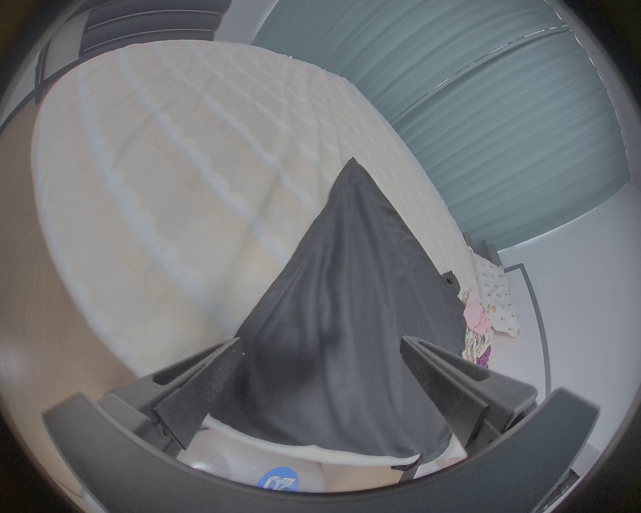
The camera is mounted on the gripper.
Prompt: Which lies at a shorter distance from the camera: pixel x=243, y=262 or pixel x=377, y=365?
Response: Pixel x=243, y=262.

Prompt: Which lies at a shorter distance from the camera: pixel x=172, y=274 or pixel x=329, y=229?
Response: Pixel x=172, y=274.

Prompt: Which lies at a shorter distance from the camera: pixel x=162, y=300 or pixel x=263, y=170?
Response: Pixel x=162, y=300.

Prompt: Could you estimate how far pixel x=303, y=353 is from the camera? A rough figure will do.
Response: Approximately 5 inches.

Prompt: Kindly provide the distance between pixel x=243, y=262 and pixel x=329, y=229. A rough figure will do.
Response: Approximately 4 inches.

